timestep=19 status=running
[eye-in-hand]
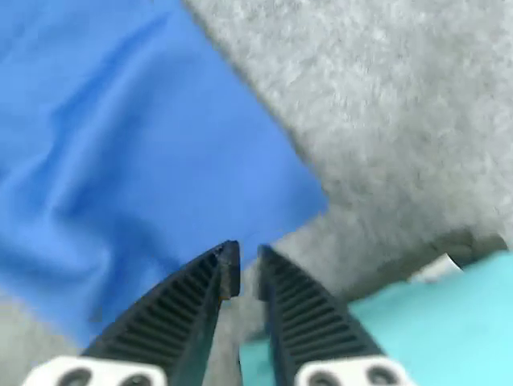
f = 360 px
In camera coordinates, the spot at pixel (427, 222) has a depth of 23 cm.
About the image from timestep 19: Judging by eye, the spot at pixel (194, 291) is 11 cm from the camera.
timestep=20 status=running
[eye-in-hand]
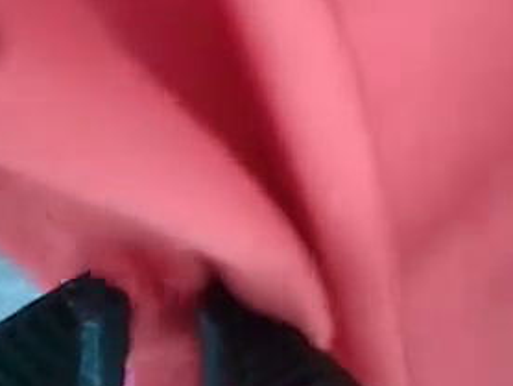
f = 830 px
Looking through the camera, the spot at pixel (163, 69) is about 10 cm away.
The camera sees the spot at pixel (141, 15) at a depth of 9 cm.
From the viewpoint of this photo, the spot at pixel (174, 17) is 9 cm away.
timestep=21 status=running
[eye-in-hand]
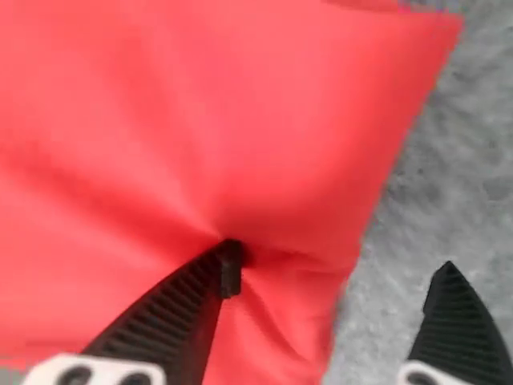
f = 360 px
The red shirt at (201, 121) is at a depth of 12 cm.
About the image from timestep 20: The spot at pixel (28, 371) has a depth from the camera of 10 cm.
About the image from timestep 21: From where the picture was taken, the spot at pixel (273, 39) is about 11 cm away.
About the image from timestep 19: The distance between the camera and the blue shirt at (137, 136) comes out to 19 cm.
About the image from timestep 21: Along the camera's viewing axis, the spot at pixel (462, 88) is 11 cm out.
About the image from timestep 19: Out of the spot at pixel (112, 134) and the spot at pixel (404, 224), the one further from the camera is the spot at pixel (404, 224).
